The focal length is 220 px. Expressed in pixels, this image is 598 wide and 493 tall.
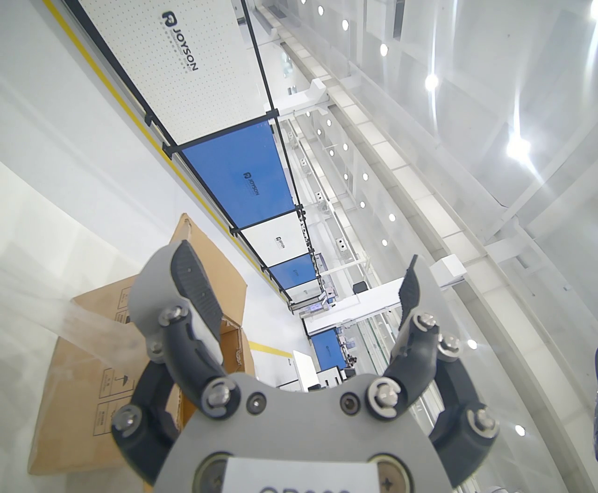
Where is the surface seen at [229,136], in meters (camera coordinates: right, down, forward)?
(-0.765, -1.111, 2.215)

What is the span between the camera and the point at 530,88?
10.272 feet

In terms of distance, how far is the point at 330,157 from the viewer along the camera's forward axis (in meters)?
8.628

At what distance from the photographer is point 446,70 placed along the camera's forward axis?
4281 mm

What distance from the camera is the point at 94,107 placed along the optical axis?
4.334ft

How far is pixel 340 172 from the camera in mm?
8457

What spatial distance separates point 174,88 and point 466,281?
6.379 m

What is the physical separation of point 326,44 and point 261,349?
9467mm

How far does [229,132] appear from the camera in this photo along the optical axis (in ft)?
7.149

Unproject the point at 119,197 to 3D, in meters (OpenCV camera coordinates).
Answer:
(-1.151, -0.303, 1.333)

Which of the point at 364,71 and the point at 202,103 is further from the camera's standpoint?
the point at 364,71

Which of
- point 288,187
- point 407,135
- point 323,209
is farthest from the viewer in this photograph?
point 323,209

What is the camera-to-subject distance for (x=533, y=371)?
385.6 cm

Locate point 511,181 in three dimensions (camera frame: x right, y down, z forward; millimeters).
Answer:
(3906, -1227, 4004)

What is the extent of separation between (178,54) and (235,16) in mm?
514

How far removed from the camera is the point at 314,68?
306.57 inches

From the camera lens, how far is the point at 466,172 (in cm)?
470.4

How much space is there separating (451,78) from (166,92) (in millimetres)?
5247

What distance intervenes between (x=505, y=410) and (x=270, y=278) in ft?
19.356

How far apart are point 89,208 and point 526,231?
20.238 feet

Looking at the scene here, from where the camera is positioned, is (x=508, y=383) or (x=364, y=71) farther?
(x=364, y=71)

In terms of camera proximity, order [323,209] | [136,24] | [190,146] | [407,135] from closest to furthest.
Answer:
[136,24]
[190,146]
[407,135]
[323,209]
